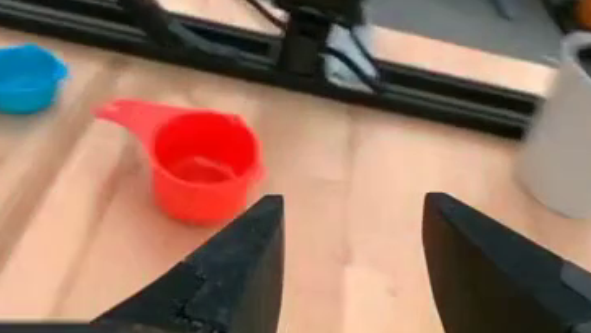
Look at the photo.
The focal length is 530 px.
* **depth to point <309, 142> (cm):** 50.9
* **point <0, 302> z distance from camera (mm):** 338
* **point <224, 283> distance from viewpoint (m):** 0.069
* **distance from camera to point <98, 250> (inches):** 14.9
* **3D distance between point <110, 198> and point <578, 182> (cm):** 41.1
